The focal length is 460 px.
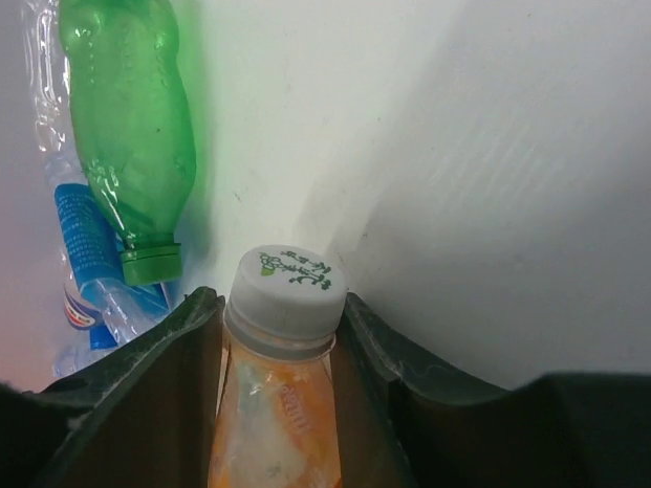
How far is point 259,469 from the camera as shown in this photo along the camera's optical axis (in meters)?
0.121

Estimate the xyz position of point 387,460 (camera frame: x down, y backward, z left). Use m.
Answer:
(0.032, -0.068, -0.009)

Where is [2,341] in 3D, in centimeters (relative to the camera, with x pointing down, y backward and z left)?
(10.9, -47.2, 35.8)

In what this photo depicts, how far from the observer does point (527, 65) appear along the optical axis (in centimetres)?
10.6

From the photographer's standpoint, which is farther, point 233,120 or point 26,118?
point 26,118

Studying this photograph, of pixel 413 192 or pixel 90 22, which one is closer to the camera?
pixel 413 192

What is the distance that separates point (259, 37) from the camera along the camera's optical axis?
0.633 ft

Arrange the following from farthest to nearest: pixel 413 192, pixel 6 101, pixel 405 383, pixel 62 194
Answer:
pixel 6 101, pixel 62 194, pixel 413 192, pixel 405 383

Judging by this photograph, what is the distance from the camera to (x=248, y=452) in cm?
12.1

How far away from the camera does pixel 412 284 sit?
5.41 inches

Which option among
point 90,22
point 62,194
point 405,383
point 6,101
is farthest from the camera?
point 6,101

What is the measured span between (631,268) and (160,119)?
0.207 m

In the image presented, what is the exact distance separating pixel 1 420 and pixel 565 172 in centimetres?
10.7

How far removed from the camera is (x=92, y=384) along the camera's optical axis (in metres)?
0.068

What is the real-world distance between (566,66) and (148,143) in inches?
7.42

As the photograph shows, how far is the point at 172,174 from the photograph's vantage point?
0.232m

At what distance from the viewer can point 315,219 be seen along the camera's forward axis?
172 millimetres

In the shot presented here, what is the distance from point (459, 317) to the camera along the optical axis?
12.6 centimetres

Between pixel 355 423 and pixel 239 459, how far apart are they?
45mm

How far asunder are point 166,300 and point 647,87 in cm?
23.1

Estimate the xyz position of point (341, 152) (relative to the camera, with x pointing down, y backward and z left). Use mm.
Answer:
(-31, -157, -5)

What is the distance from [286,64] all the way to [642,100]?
124mm

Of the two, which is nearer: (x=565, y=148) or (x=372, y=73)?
(x=565, y=148)
